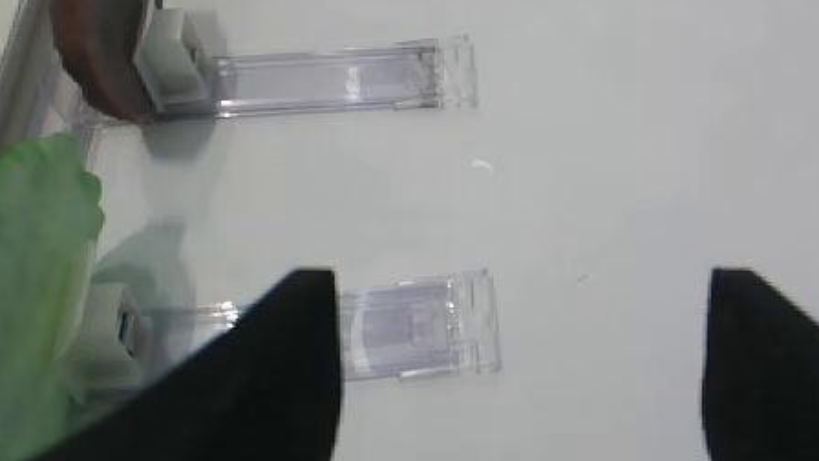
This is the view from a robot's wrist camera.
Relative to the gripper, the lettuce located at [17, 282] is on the left.
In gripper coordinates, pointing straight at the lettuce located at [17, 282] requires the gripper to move down.
